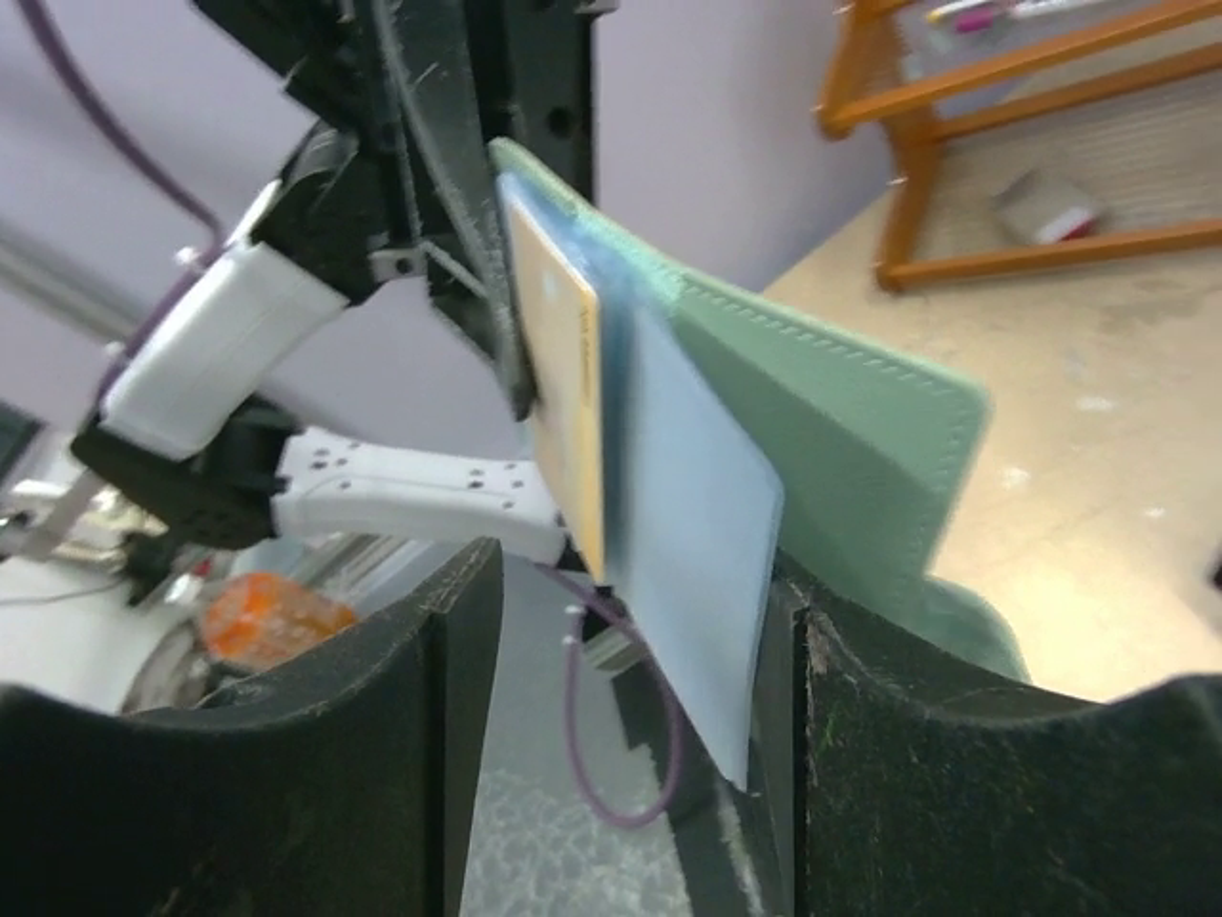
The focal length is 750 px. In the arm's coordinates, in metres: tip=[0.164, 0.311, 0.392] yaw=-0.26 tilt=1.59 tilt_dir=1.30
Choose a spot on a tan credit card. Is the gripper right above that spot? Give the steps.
Tan credit card: pixel (558, 300)
Going straight down, the gripper lands at: (1078, 879)
Gap right in the picture ~ 0.003 m
Gap up in the picture ~ 0.052 m
Picture right, in the arm's axes = (cos(yaw), sin(yaw)) = (cos(-0.26), sin(-0.26)) = (0.966, -0.257)
Picture up, in the arm's axes = (-sin(yaw), cos(yaw)) = (0.257, 0.966)
Move = gap right * picture right + gap up * picture up = 0.003 * (0.966, -0.257) + 0.052 * (0.257, 0.966) = (0.016, 0.049) m
Goal = tip + move = (0.164, 0.311) + (0.016, 0.049) = (0.180, 0.360) m
Length of the move = sqrt(0.016**2 + 0.049**2) = 0.052 m
Lined up (within 0.02 m)? 0.052 >= 0.02, so no
